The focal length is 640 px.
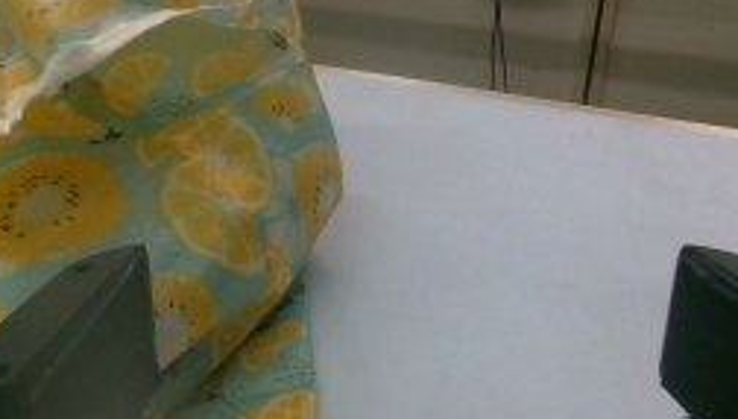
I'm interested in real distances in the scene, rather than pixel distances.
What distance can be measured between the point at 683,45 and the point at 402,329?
4.614ft

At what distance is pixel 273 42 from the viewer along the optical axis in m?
0.244

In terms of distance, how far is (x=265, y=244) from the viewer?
225 millimetres

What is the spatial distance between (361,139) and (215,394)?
9.79 inches

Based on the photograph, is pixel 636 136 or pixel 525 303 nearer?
pixel 525 303

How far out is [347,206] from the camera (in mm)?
362

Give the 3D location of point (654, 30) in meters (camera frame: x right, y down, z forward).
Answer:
(0.631, -0.395, 1.442)

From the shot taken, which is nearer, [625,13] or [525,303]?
[525,303]

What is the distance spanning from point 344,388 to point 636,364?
11.6cm

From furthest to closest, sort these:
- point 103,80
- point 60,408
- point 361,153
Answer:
point 361,153 → point 103,80 → point 60,408

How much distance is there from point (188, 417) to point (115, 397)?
5.52 inches

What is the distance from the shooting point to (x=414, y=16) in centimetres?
161.9

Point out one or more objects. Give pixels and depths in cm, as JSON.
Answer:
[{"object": "cloth", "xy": [36, 165], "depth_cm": 18.0}]

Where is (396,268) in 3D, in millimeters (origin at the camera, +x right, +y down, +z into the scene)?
(13, 29, 310)

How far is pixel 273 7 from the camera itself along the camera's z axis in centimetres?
24.2

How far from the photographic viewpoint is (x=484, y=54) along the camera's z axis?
1.594m

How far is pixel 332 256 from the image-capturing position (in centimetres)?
32.1

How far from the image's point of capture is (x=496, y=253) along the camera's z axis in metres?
0.318
